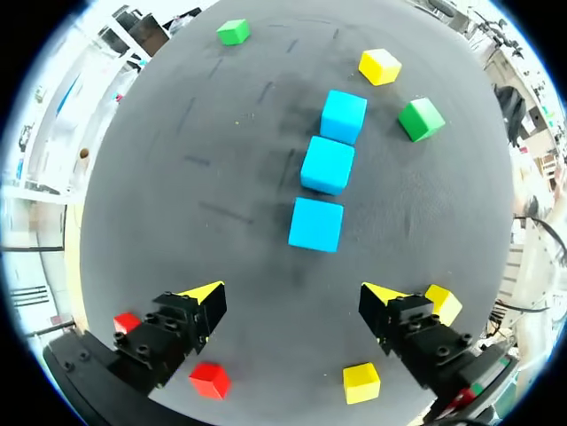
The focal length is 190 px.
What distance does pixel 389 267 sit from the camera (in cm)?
13.7

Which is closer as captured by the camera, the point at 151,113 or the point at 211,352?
the point at 211,352

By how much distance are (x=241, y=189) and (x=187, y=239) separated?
0.225ft

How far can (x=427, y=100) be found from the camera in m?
0.112

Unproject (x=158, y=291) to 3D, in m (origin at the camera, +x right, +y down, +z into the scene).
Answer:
(-0.143, 0.080, 0.149)

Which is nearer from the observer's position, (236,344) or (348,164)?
(348,164)

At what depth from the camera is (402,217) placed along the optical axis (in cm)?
13.8

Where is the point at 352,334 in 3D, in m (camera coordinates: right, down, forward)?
(0.053, 0.103, 0.135)

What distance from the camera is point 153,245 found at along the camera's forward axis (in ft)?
0.501

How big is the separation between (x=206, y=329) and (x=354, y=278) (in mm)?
114

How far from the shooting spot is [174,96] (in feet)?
0.538

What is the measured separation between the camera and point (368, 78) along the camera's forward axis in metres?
0.144

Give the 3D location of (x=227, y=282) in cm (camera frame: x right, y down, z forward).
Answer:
(-5.5, 5.6, 14.5)

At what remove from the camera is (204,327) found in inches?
2.74

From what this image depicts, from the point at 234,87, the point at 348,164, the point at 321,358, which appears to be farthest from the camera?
the point at 234,87

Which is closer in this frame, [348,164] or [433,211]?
[348,164]

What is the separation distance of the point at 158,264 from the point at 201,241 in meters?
0.064

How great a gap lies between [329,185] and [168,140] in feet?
0.575

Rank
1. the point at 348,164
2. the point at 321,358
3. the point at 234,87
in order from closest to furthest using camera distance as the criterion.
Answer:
the point at 348,164, the point at 321,358, the point at 234,87

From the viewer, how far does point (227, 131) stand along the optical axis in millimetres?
154

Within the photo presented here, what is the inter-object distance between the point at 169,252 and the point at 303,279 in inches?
5.08

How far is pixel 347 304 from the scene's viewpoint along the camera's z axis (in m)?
0.137

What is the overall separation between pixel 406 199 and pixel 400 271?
6.2cm
